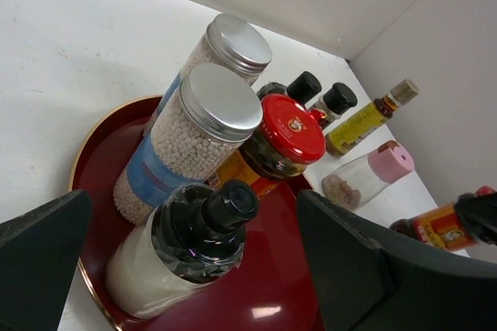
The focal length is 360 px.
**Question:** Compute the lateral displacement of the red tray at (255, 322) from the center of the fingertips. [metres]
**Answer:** 0.053 m to the right

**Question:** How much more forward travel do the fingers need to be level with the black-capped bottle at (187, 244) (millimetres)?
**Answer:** 7 mm

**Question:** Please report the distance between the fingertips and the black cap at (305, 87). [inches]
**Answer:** 8.7 in

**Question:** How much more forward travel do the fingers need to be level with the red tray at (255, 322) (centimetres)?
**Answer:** 0.7 cm

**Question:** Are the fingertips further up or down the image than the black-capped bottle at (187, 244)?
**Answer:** up

